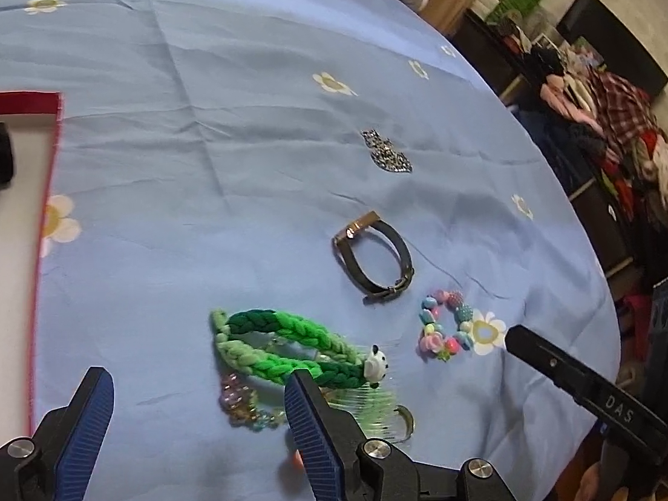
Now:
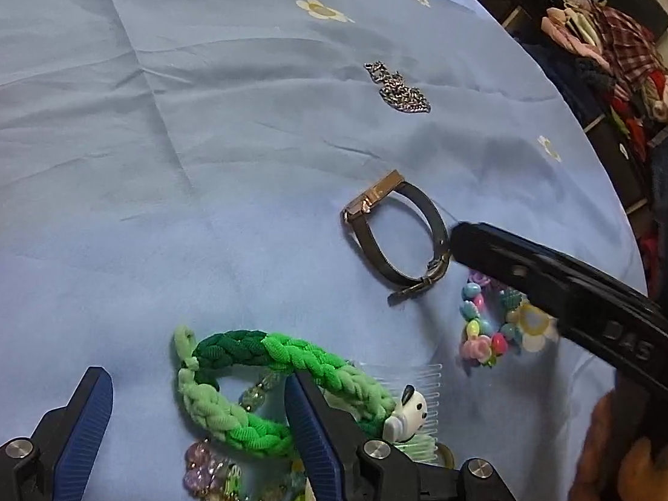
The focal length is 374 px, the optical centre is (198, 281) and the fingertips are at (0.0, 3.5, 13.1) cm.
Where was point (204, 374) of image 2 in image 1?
[234, 335]
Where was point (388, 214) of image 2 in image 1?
[366, 243]
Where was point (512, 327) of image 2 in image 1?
[464, 334]
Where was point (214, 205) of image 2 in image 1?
[245, 223]
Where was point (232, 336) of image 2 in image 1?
[253, 311]
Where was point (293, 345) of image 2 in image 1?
[295, 318]
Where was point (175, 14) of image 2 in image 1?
[220, 79]
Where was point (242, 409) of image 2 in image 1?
[263, 351]
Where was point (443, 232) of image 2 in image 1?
[408, 260]
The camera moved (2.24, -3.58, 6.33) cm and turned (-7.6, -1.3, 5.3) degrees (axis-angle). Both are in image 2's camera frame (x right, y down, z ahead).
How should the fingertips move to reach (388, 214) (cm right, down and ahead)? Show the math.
In image 1: (366, 243)
Lens distortion: significant, but it mostly cancels in the depth
Corrected for the turn = (366, 243) rotated by (7.6, 1.3, -5.3) degrees = (374, 175)
Parallax in y = 175 - 214 = -39 px
Pixels from centre = 175 - 281 = -106 px
Depth = (focal length * move down - pixels from centre * move ahead) / parallax = (374 * (-3.58) - (-106) * 6.33) / (-39) = (-1338.92 - (-670.98)) / (-39) = -667.94 / (-39) = 17.1 cm
Right of the camera ≈ 9.6 cm
Down from the camera ≈ -3.4 cm
Offset = (right, down, depth) - fingertips = (9.6, -3.4, 17.1) - (0.0, 3.5, 13.1) = (9.6, -6.9, 4.0) cm
Between the fingers? no
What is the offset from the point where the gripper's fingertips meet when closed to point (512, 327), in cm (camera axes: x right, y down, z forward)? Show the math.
In image 1: (464, 334)
Lens distortion: too large to triangulate
Depth ≈ 15.8 cm
Right of the camera ≈ 18.2 cm
Down from the camera ≈ 2.7 cm
Offset = (right, down, depth) - fingertips = (18.2, 2.7, 15.8) - (0.0, 3.5, 13.1) = (18.2, -0.8, 2.7) cm
Between the fingers? no
